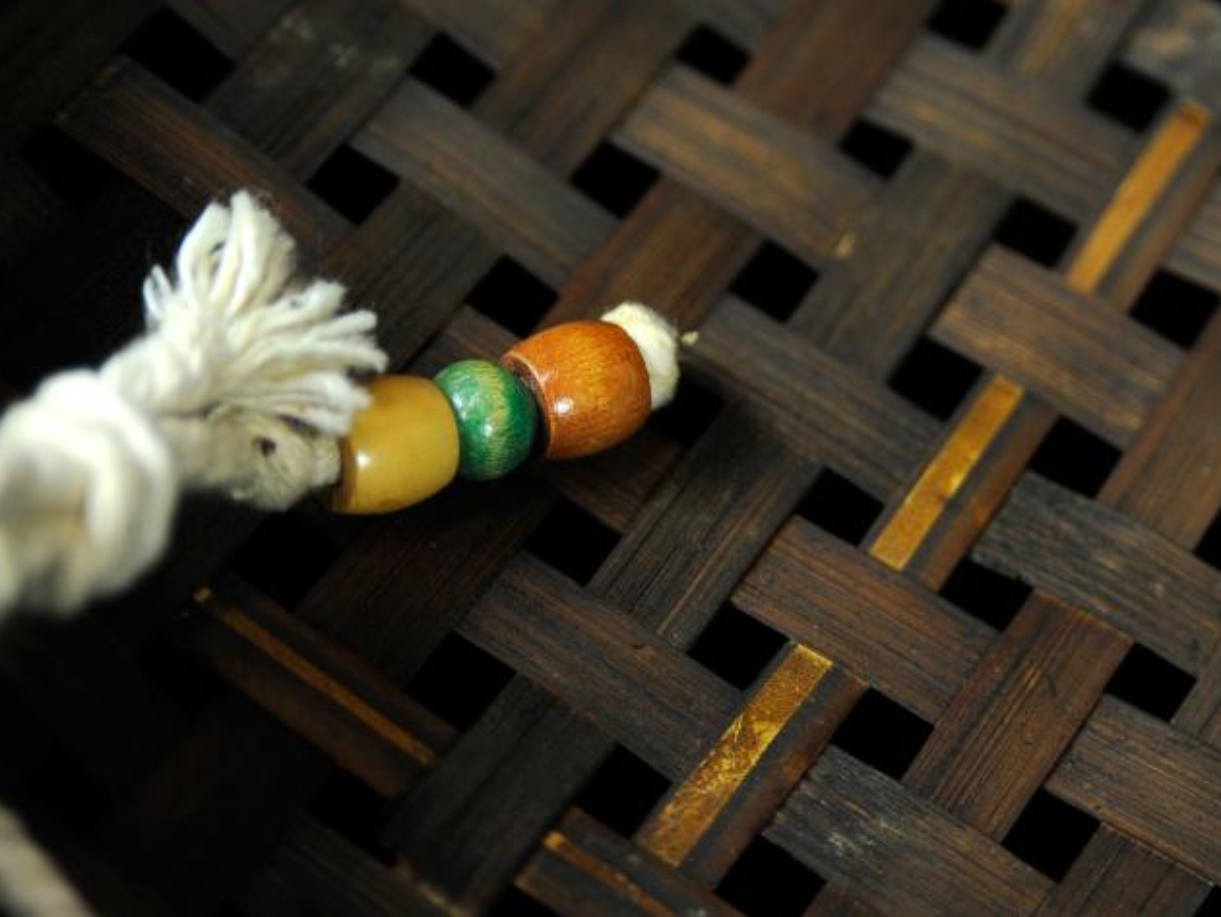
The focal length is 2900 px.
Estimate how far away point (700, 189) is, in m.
0.24
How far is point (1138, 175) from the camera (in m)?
0.24
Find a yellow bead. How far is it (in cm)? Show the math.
Location: (398, 448)
Edge pixels: (355, 512), (437, 388)
Size in pixels = sqrt((437 - 355)**2 + (512 - 388)**2) = 149 px
Physical size ~ 1.1 cm
Depth = focal length * physical size / size in pixels = 2900 * 1.1 / 149 = 21.4 cm
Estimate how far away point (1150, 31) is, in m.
0.25
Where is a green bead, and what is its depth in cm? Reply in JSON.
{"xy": [489, 417], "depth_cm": 21.1}
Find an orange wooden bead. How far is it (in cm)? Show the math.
Location: (584, 384)
Edge pixels: (539, 332), (626, 437)
Size in pixels = sqrt((626 - 539)**2 + (437 - 332)**2) = 136 px
Physical size ~ 1.0 cm
Depth = focal length * physical size / size in pixels = 2900 * 1.0 / 136 = 21.3 cm
